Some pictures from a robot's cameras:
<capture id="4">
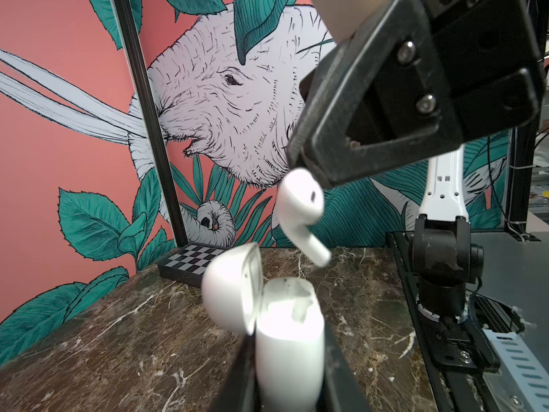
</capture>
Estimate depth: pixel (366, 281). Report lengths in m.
0.481
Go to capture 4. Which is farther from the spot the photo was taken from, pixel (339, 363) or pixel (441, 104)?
pixel (441, 104)
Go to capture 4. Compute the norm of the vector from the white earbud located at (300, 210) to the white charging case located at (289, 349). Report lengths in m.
0.036
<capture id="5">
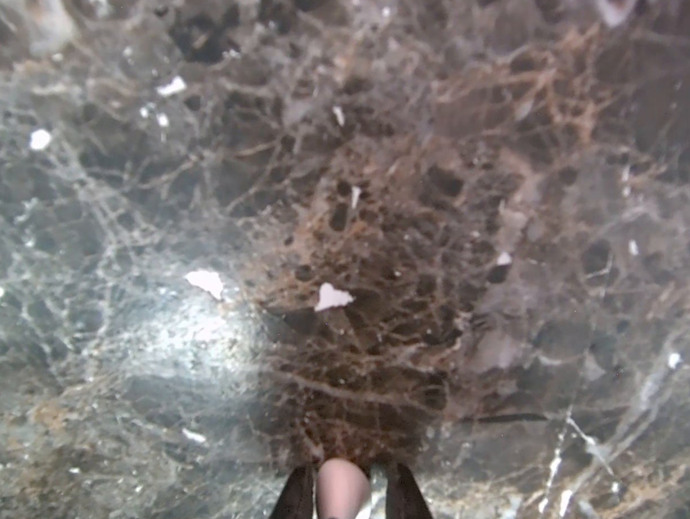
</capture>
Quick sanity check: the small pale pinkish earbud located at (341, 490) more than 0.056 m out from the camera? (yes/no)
Yes.
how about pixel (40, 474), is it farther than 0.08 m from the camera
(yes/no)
Yes.
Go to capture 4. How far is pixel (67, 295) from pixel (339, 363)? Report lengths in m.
0.747
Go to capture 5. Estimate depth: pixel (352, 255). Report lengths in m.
0.082
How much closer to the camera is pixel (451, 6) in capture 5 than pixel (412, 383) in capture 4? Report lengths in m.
0.217
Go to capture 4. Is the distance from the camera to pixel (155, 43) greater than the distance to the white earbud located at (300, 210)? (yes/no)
Yes.
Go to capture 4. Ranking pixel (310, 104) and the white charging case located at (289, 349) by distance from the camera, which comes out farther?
pixel (310, 104)
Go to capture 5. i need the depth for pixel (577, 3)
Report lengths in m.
0.068
